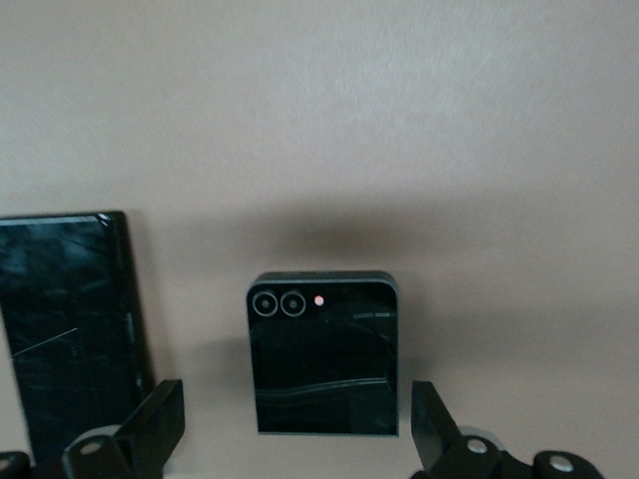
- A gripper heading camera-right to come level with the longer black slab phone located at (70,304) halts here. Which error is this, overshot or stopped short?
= overshot
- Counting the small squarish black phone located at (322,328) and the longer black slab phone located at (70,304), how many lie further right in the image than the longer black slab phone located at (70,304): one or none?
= one
